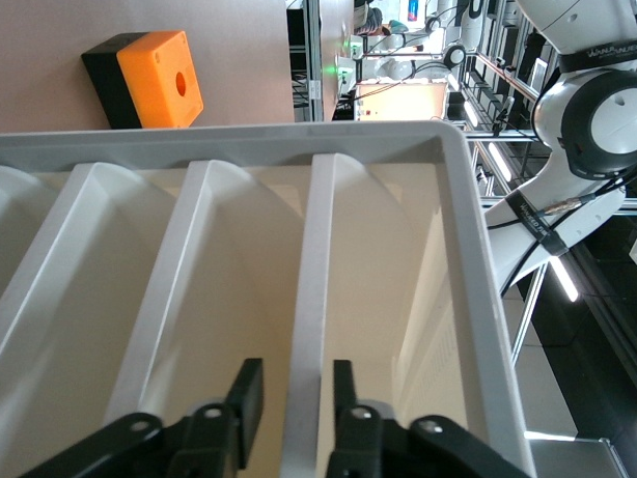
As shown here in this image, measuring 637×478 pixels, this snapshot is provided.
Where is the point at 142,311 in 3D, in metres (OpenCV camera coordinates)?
(-0.074, 0.030, 0.168)

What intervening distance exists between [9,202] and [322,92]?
1692mm

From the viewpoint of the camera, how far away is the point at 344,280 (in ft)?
0.797

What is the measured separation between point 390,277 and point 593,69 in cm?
41.0

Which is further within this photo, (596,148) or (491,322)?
(596,148)

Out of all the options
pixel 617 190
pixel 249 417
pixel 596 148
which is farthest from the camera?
pixel 617 190

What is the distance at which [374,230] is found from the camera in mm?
235

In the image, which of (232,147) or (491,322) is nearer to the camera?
(491,322)

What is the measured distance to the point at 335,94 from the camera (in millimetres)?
2199

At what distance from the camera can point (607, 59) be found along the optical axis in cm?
44.6

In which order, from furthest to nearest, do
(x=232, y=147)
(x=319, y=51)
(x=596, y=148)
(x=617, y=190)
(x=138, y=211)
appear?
1. (x=319, y=51)
2. (x=617, y=190)
3. (x=596, y=148)
4. (x=138, y=211)
5. (x=232, y=147)

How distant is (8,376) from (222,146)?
14.3cm

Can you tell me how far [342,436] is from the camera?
0.344 ft

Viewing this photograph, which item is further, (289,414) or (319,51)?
(319,51)

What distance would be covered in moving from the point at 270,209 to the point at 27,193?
146 millimetres

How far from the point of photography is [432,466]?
101 millimetres

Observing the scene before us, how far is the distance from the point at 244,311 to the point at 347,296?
62 mm

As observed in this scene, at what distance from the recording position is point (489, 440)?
0.124 m

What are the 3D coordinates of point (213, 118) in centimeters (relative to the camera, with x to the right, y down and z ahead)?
(-15.9, -18.1, 60.8)

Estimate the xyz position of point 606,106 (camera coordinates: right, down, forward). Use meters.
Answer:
(0.316, -0.146, 0.435)

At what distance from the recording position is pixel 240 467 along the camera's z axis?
12.4cm

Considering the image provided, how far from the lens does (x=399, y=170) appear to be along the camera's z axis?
0.222 metres

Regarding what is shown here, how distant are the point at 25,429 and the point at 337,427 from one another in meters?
0.146
